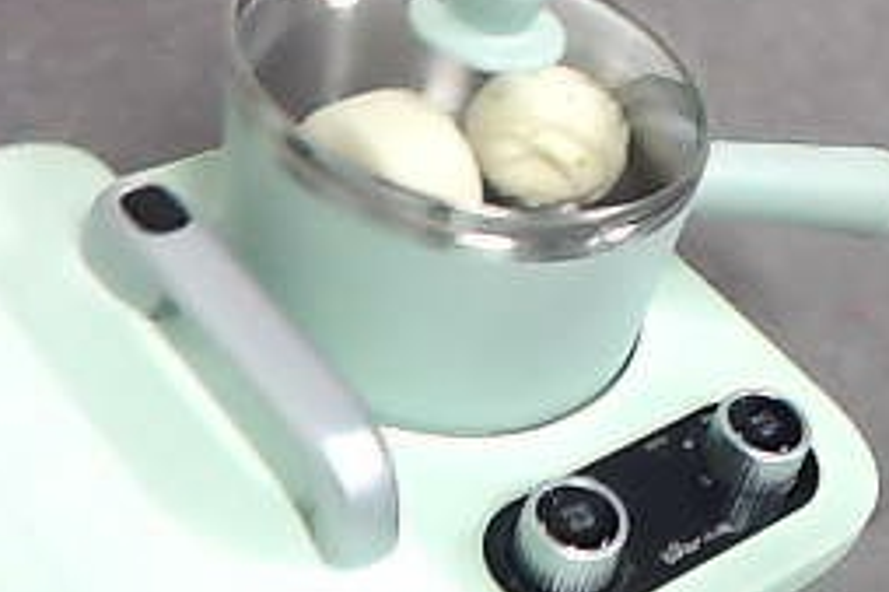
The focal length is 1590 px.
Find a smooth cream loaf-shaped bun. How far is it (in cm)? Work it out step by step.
Location: (547, 134)
Endpoints: (472, 152), (623, 123)
Span in pixels = √((623 − 472)² + (152 − 123)²) = 154 px
Physical span ≈ 5.3 cm
Depth = focal length × physical span / span in pixels = 1590 × 5.3 / 154 = 54.7 cm
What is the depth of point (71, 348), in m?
0.467
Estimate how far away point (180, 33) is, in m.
0.722
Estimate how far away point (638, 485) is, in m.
0.516
